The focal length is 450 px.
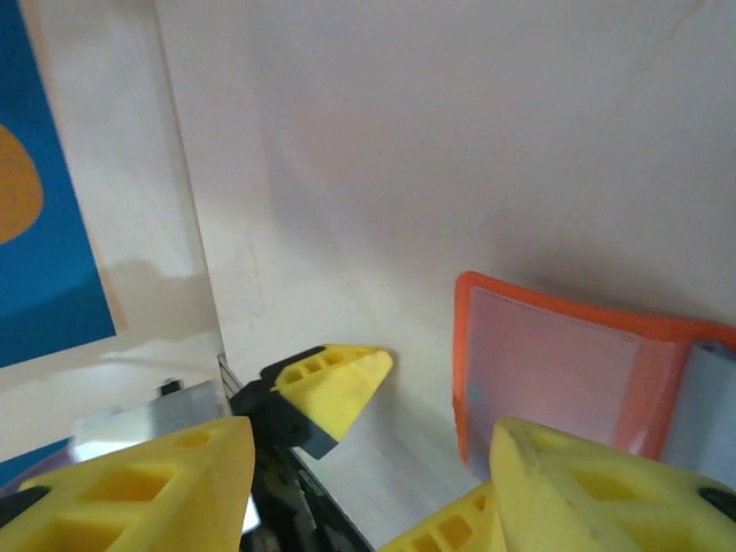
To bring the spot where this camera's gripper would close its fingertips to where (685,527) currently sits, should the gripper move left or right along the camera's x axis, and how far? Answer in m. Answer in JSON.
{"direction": "right", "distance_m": 0.040}

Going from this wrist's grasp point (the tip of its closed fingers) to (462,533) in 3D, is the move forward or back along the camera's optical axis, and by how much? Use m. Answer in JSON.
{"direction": "forward", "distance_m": 0.066}

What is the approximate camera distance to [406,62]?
0.629 ft

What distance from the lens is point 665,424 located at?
0.127 metres

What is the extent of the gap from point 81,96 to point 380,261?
48.7 cm

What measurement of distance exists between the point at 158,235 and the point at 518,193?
56.1 centimetres

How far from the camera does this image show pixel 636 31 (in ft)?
0.383

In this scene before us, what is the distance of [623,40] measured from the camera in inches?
4.72

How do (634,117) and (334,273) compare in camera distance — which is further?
(334,273)

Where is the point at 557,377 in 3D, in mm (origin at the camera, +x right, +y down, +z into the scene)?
(61, 33, 144)

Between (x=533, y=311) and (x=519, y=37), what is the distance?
8.9cm

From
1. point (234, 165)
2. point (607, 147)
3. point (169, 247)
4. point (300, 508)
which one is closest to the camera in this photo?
point (607, 147)

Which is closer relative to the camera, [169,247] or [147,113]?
[147,113]

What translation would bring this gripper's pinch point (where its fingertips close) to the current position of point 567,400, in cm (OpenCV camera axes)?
(6.3, 0.6, 4.9)

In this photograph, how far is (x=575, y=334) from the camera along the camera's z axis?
13.6cm

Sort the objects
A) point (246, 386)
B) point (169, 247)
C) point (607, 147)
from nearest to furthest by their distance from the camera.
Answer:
1. point (607, 147)
2. point (246, 386)
3. point (169, 247)

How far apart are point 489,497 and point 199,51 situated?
1.424 feet

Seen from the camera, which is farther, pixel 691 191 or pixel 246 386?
pixel 246 386

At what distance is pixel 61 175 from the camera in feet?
1.748

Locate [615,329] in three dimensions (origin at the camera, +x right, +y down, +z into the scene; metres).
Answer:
(0.071, 0.015, 0.127)

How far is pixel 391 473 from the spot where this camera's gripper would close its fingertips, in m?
0.230

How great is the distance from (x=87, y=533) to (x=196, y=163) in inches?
20.62

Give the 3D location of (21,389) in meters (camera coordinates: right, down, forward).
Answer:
(-0.428, 0.141, 0.556)

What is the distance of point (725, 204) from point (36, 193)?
633 millimetres

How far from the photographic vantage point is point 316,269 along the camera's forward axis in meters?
0.320

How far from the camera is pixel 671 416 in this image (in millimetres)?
126

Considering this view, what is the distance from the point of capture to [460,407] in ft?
0.612
